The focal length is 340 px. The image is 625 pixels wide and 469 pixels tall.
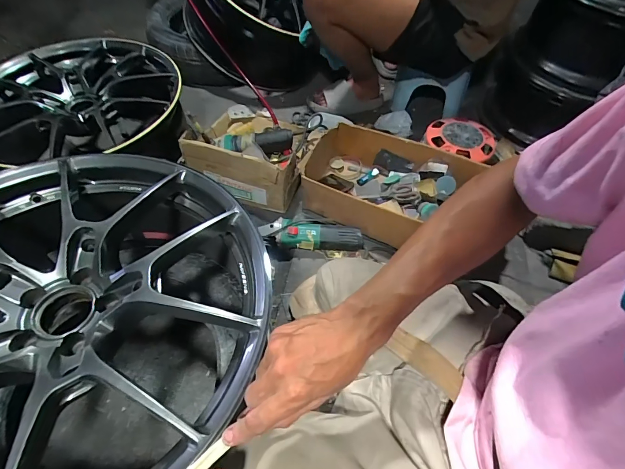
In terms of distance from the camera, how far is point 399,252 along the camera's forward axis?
0.366 m

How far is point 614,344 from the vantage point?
0.225 meters

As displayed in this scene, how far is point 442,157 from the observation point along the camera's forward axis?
3.015ft

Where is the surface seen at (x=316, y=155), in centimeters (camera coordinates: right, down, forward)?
(1.2, -23.5, 102.6)

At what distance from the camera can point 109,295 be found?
1.510 feet

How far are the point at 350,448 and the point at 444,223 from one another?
0.910 feet

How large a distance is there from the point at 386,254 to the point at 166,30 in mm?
1167

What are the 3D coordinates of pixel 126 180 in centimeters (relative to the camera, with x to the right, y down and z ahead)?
(-31.3, -9.2, 58.1)

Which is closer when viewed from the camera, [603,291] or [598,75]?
[603,291]

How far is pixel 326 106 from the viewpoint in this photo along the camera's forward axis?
122.3 cm

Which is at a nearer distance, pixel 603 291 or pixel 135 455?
pixel 603 291

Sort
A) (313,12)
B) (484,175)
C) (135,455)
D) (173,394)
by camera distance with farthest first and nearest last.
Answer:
(313,12), (173,394), (135,455), (484,175)

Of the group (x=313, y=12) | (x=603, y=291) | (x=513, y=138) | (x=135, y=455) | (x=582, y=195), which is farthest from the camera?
(x=513, y=138)

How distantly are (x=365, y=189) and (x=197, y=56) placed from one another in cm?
77.9

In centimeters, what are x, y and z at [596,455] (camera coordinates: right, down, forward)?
(19.3, 15.0, 23.4)

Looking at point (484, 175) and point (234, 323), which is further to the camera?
point (234, 323)

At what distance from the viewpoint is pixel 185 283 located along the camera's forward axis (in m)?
0.705

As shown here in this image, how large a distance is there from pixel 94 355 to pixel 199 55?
3.742 ft

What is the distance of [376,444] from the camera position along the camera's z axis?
39.3cm

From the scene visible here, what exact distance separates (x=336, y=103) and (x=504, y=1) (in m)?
0.542

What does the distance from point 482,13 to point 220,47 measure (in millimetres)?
781

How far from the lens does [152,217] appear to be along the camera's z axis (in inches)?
26.02

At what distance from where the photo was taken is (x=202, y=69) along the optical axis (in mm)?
1264
